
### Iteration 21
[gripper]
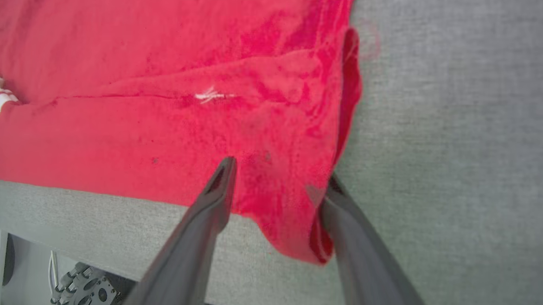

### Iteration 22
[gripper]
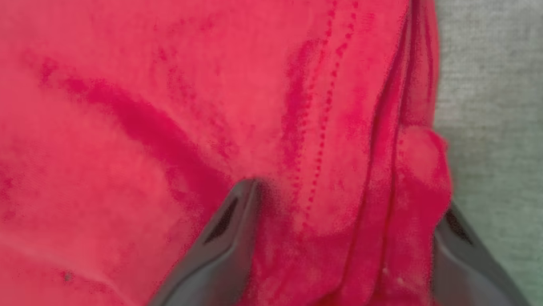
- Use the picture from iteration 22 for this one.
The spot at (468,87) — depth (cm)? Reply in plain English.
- The spot at (468,87) is at a depth of 8.7 centimetres.
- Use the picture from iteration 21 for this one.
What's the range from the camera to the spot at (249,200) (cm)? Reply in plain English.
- The z-distance from the camera to the spot at (249,200) is 12.7 centimetres.
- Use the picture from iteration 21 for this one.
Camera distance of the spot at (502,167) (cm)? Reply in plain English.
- The distance from the camera to the spot at (502,167) is 9.4 centimetres.
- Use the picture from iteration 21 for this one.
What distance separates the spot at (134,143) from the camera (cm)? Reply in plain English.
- Along the camera's viewing axis, the spot at (134,143) is 15.2 centimetres out.
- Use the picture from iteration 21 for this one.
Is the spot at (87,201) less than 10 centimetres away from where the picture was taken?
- no
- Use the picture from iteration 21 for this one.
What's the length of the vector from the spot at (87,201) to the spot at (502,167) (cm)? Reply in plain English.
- Measured point to point, the spot at (87,201) and the spot at (502,167) are 26.3 centimetres apart.
